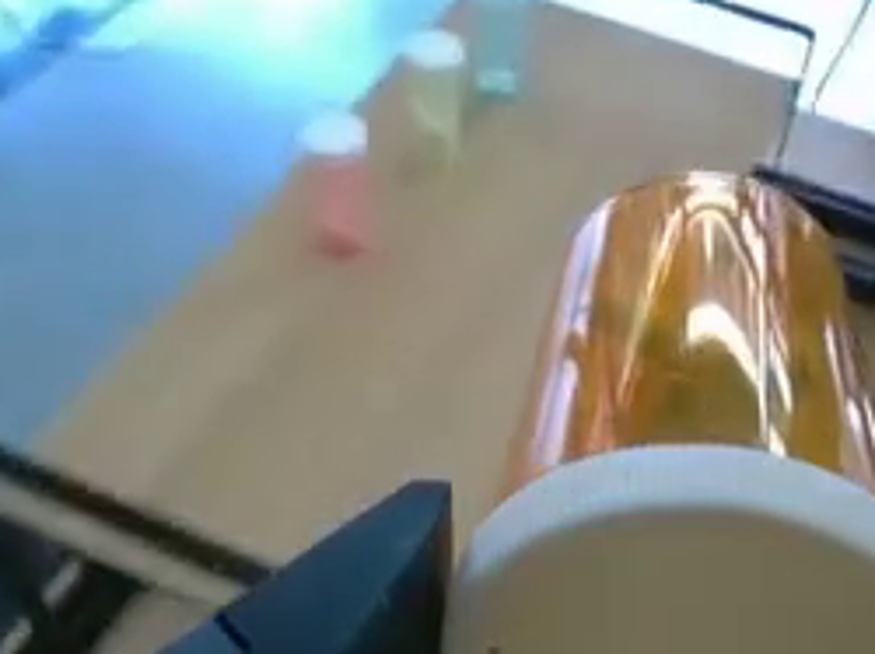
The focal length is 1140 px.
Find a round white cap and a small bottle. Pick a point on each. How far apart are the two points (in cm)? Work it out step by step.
Round white cap: pixel (698, 624), depth ≈ 9.8 cm
Small bottle: pixel (337, 180), depth ≈ 47.7 cm
Gap across the image ≈ 15.3 cm
Depth gap = 47.7 − 9.8 = 37.9 cm
Total distance = √(gap across the image² + depth gap²) = √(15.3² + 37.9²) = 40.9 cm
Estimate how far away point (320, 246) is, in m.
0.504
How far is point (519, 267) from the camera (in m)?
0.511
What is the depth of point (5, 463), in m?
0.377
